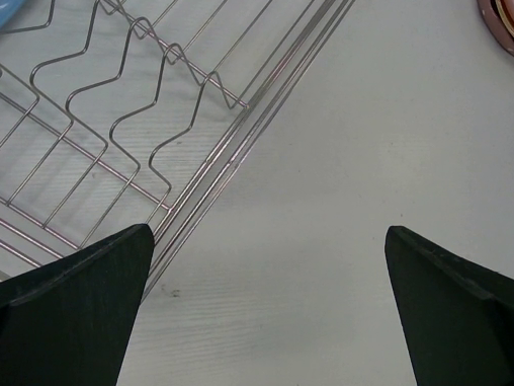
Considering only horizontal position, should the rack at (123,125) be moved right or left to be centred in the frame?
Right.
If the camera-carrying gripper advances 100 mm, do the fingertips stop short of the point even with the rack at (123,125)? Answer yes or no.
Yes.
